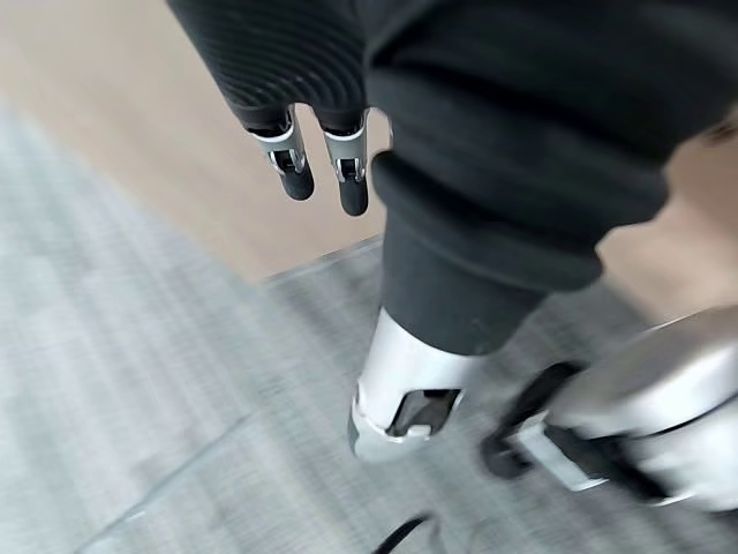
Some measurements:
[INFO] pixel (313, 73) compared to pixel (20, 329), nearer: pixel (313, 73)
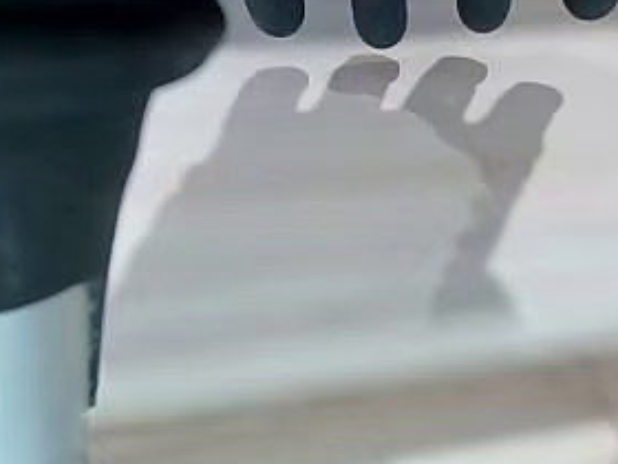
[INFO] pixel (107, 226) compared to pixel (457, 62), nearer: pixel (107, 226)
